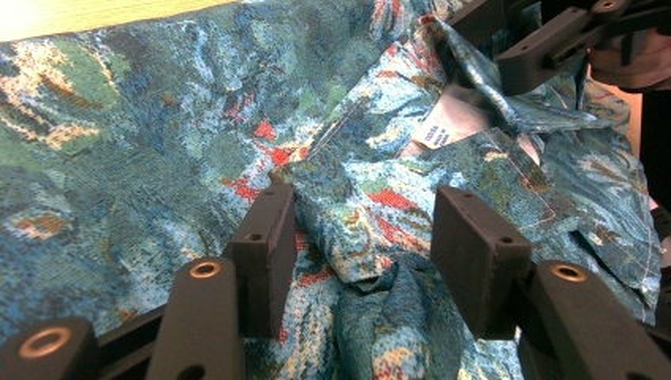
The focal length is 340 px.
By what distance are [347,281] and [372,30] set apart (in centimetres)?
12.9

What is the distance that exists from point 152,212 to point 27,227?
0.088 feet

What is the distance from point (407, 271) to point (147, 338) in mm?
59

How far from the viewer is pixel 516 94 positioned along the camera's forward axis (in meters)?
0.165

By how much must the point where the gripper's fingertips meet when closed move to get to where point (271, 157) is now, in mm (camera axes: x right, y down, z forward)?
(-32, -18, 6)

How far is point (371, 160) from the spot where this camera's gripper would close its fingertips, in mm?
25

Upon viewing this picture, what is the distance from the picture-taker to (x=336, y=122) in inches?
5.33

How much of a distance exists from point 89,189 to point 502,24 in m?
0.221

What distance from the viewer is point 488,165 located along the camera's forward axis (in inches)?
5.30

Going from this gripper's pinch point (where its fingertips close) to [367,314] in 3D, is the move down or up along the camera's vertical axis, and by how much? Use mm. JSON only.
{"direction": "down", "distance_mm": 23}

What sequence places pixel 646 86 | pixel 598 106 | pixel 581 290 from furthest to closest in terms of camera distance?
pixel 598 106 → pixel 646 86 → pixel 581 290

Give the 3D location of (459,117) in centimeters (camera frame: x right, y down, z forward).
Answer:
(5.9, -3.4, 16.0)

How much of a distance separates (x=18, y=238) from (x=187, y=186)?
0.040 meters

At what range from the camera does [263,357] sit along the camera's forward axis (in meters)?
0.074

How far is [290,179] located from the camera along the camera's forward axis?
10.0 cm

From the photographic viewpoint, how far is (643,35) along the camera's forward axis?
17.2 cm

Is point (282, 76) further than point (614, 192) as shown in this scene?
No

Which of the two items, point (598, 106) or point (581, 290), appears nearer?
point (581, 290)

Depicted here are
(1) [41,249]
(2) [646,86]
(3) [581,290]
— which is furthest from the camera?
(2) [646,86]

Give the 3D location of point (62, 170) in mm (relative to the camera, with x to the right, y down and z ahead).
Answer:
(-73, -5, 91)

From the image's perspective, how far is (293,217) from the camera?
0.287 feet

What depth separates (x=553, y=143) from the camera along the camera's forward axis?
185mm

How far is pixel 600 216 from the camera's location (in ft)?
0.526

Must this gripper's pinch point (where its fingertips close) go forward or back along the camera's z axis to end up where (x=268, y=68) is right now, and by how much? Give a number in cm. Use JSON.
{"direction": "forward", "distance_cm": 2.2}

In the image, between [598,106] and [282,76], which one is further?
[598,106]

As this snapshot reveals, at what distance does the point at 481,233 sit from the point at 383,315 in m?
0.031

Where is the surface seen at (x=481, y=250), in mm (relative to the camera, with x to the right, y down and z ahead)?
(30, 13, 70)
